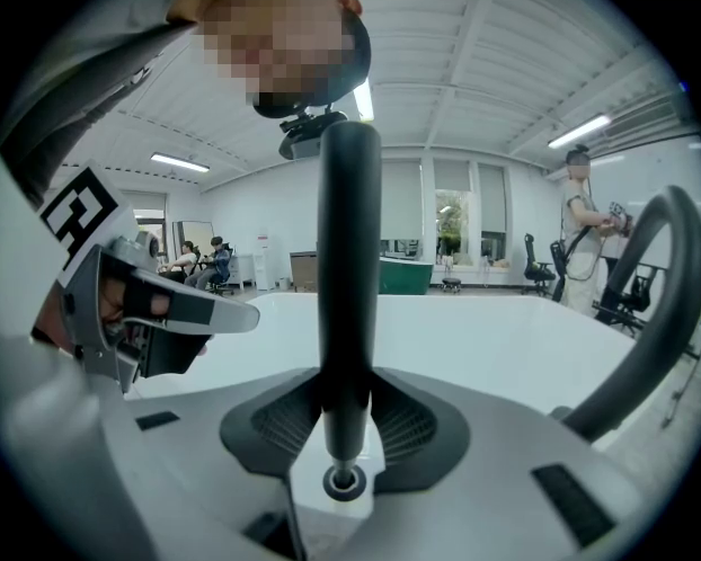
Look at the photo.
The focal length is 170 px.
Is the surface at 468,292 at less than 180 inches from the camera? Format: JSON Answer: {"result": true}
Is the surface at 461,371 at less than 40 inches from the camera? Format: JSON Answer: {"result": true}
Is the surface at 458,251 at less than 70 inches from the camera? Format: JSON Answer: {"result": false}
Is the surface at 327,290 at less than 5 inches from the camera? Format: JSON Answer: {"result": true}
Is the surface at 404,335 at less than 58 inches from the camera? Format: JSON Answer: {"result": true}
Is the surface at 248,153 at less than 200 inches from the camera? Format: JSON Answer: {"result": true}
